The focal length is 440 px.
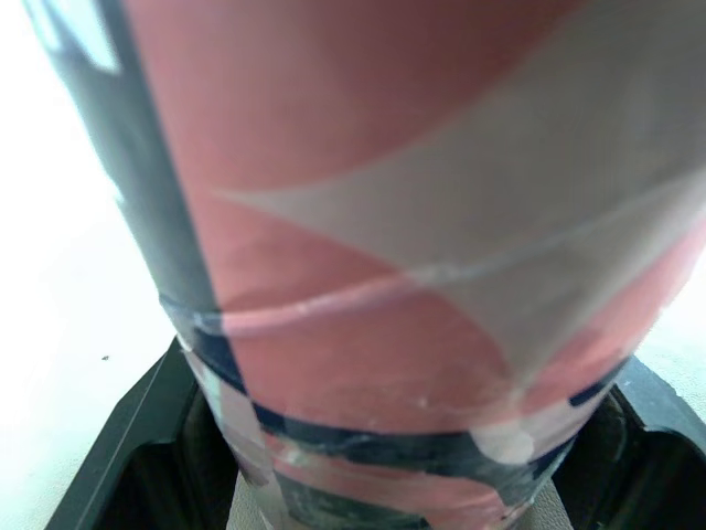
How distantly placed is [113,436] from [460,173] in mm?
58

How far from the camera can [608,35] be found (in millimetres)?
34

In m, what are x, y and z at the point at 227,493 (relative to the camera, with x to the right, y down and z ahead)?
(-0.021, 0.038, 0.072)

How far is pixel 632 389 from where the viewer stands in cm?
6.4

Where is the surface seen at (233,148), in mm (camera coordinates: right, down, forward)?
(-11, -11, 41)

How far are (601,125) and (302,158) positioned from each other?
2.8cm

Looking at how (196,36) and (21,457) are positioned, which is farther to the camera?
(21,457)

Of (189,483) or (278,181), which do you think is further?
(189,483)

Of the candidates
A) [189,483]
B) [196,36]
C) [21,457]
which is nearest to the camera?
[196,36]

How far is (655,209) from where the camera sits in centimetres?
4.5

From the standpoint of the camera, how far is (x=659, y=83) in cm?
3.8

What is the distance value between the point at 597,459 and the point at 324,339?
0.159 ft

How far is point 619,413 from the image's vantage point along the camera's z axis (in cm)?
6.2

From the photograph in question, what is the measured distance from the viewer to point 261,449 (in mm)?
60

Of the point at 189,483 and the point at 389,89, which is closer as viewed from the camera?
the point at 389,89

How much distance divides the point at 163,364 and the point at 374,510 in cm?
4.0

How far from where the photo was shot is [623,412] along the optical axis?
0.203ft

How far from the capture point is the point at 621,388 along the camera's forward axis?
0.064m

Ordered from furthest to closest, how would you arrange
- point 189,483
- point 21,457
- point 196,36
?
point 21,457, point 189,483, point 196,36

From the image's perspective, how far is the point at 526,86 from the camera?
3.7cm

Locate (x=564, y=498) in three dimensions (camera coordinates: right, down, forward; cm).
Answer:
(3.5, 3.9, 7.2)
